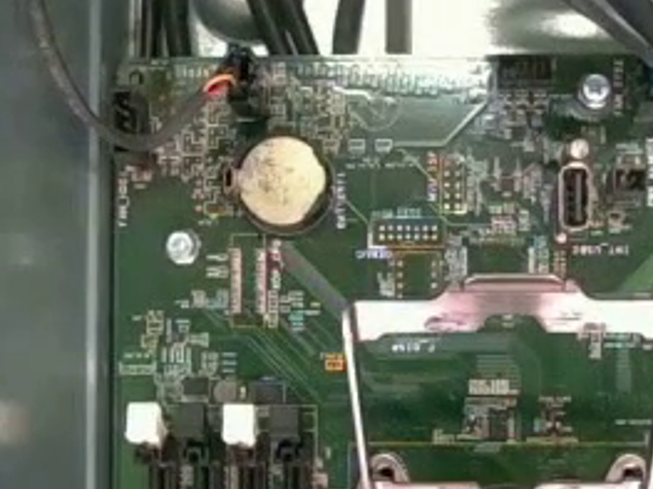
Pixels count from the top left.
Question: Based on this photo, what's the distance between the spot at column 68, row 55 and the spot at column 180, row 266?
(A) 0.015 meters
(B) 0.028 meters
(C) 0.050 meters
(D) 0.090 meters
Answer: (C)

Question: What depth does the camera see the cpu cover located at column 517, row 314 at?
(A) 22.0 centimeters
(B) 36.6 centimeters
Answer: (A)

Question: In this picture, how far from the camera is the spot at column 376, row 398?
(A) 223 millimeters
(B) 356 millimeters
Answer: (A)

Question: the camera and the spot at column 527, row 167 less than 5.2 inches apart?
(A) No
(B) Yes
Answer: (A)

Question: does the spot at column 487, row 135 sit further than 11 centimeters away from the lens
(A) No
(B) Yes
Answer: (B)

